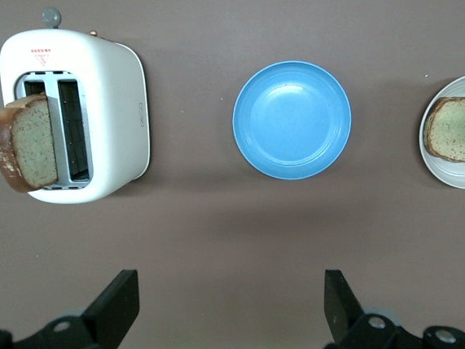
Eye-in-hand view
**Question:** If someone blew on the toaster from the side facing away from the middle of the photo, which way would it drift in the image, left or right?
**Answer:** Right.

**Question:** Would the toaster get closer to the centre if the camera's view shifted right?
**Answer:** No.

